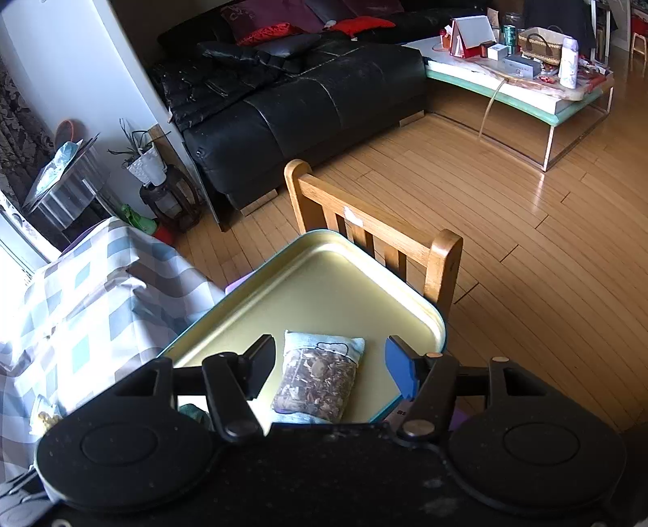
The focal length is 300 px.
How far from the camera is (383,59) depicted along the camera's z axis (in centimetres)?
95.8

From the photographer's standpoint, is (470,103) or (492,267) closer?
(492,267)

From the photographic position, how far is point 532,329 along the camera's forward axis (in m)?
0.589

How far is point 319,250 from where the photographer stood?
0.352m

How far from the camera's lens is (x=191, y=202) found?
1.169 metres

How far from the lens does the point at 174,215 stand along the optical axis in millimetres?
1159

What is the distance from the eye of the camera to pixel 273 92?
0.910 m

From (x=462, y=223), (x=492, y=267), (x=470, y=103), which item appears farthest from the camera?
(x=470, y=103)

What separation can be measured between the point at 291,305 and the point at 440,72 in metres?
1.180

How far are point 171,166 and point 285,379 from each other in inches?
42.54

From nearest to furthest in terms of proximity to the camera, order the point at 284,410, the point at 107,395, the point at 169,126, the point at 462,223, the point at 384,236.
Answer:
the point at 107,395 < the point at 284,410 < the point at 384,236 < the point at 462,223 < the point at 169,126

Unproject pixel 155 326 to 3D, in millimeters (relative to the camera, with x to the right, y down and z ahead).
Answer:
(-273, 93, 403)

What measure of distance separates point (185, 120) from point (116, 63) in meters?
0.407

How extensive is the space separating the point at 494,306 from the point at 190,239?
109.5cm

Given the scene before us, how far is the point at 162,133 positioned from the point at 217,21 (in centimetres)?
122.3

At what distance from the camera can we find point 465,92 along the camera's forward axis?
4.249 ft

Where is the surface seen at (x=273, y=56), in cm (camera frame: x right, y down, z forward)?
(-24.4, -86.5, 101.4)

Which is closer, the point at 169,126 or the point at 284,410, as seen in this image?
the point at 284,410

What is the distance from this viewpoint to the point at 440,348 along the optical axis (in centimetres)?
24.6

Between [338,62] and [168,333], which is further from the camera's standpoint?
[338,62]

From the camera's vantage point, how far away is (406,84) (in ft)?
3.394

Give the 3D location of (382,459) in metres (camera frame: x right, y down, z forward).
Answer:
(0.009, 0.036, 0.048)

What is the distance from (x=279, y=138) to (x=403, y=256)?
79.7 centimetres
